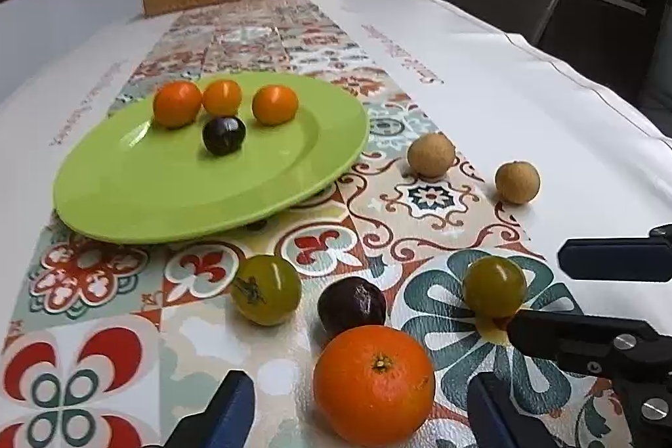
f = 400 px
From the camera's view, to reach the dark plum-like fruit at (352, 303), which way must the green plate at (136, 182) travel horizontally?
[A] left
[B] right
B

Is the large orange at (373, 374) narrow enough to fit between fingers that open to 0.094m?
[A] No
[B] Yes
B

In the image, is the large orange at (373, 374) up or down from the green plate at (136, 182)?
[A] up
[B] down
B

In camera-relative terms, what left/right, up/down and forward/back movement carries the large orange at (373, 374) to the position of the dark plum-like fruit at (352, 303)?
left 0.007m, then up 0.019m, then forward 0.031m

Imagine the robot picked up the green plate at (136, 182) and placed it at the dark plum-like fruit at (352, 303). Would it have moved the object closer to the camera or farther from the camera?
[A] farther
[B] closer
B

